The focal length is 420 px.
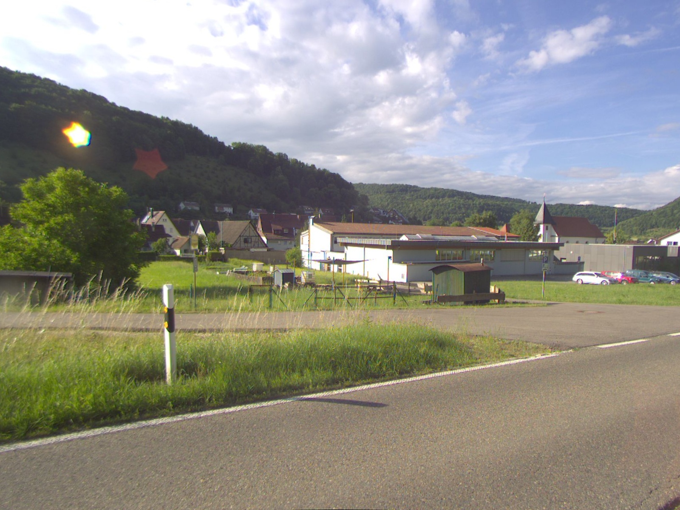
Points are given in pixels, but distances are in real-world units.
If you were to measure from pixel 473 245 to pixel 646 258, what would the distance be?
3987 cm

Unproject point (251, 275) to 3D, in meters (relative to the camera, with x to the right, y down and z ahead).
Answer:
(-8.78, 1.98, 41.72)

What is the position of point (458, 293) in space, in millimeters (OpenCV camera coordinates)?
(5691, 1745, 19933)

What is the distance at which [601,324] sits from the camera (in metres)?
9.77

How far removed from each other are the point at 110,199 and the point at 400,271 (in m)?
31.2

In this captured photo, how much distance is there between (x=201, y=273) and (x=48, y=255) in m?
17.8

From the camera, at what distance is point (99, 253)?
29724 millimetres

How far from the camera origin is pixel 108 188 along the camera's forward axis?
3322 cm

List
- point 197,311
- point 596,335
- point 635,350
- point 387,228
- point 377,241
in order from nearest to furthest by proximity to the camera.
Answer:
point 635,350
point 596,335
point 197,311
point 377,241
point 387,228

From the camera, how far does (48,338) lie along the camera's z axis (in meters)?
10.4

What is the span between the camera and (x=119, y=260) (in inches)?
1287

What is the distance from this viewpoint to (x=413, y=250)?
176ft

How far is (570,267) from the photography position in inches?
2751

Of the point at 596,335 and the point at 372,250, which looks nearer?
the point at 596,335

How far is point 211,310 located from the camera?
15.3 meters

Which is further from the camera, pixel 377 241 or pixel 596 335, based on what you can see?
pixel 377 241

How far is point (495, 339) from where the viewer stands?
27.4 feet

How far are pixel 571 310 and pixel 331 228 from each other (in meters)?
54.3

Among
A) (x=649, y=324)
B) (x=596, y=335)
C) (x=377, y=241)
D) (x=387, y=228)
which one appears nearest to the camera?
(x=596, y=335)

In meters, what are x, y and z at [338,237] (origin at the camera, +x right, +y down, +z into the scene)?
(-0.15, -2.46, 62.72)

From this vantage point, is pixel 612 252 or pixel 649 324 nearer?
pixel 649 324

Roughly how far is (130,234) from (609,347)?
34794 mm

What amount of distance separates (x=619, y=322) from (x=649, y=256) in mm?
81500
